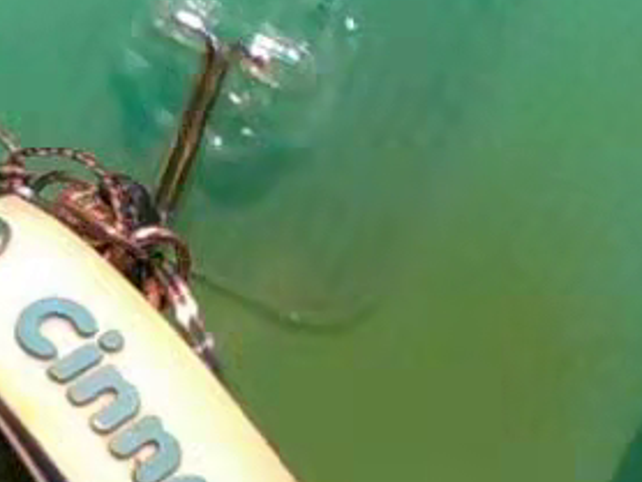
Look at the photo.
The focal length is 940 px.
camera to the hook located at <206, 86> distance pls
4.2 inches.
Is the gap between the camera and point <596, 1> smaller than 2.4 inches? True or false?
False.
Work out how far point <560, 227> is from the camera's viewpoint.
4.2 inches.
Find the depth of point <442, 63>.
4.1 inches.
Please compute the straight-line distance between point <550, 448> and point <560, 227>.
1.1 inches.
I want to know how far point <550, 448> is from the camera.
4.4 inches.
